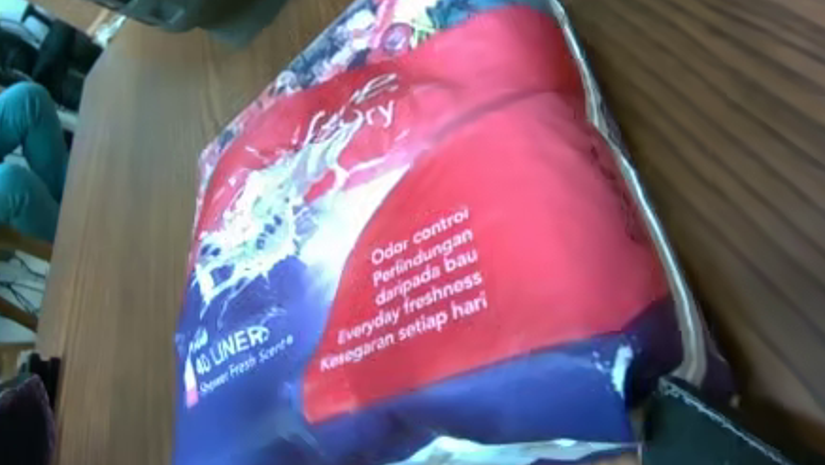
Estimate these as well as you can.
**Question:** Is the bag at pixel 438,320 on the left or right of the gripper as seen in the photo?
**Answer:** right

